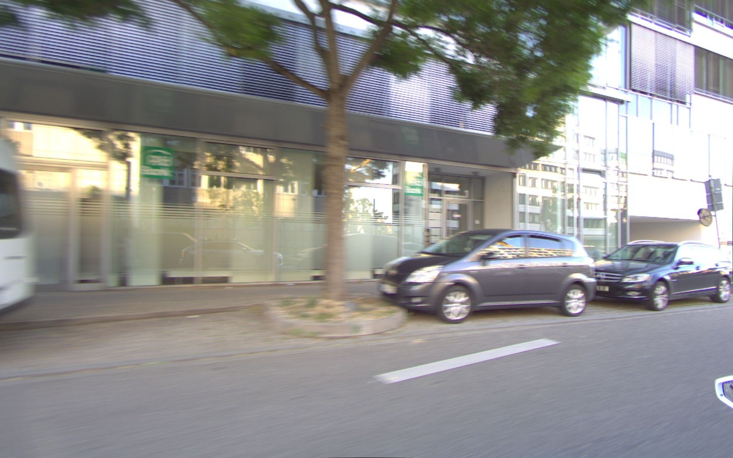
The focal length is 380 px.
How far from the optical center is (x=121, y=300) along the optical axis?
23.5 feet

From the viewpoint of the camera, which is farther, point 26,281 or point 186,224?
point 186,224

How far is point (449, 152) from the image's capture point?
1131cm

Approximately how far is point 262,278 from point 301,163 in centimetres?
318

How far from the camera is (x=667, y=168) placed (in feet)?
53.9

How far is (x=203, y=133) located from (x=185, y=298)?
3906mm

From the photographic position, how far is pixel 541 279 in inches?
273

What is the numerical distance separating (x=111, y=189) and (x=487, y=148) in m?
9.86

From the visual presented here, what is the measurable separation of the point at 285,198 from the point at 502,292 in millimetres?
6135

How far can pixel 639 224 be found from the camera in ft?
68.3

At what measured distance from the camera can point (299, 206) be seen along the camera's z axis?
1034 cm

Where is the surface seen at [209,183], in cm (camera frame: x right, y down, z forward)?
(-609, -175, 1428)

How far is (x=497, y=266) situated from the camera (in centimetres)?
655

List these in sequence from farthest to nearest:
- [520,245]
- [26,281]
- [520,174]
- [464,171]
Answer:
[520,174]
[464,171]
[520,245]
[26,281]

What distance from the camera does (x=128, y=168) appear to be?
28.7 ft

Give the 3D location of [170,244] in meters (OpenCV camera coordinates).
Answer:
(-4.67, 0.29, 8.85)

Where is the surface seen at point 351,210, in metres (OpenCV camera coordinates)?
(-0.53, -0.60, 10.94)

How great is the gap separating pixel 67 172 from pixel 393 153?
787 centimetres

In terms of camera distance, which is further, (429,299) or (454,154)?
(454,154)

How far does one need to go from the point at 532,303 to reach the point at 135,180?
357 inches

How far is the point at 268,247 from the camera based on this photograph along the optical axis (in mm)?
9841

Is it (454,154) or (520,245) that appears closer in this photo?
(520,245)

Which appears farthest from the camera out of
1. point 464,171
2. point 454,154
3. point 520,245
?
point 464,171
